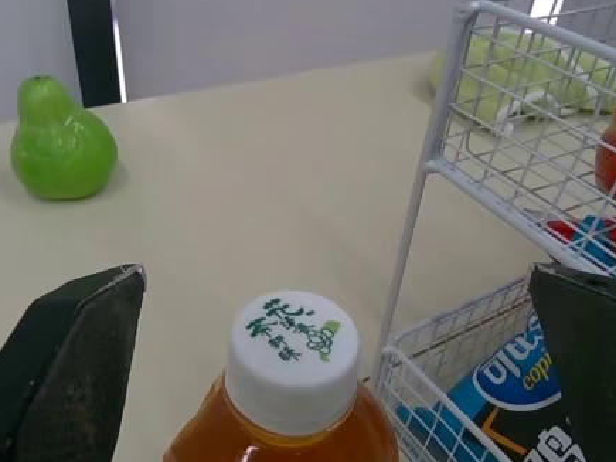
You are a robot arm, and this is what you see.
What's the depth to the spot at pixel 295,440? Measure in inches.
4.8
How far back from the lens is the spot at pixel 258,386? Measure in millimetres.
115
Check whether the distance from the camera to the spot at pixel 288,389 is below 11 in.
Yes
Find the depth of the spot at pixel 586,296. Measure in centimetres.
8.4
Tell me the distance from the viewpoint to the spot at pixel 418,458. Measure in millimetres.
254
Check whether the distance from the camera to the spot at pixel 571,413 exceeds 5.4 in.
No
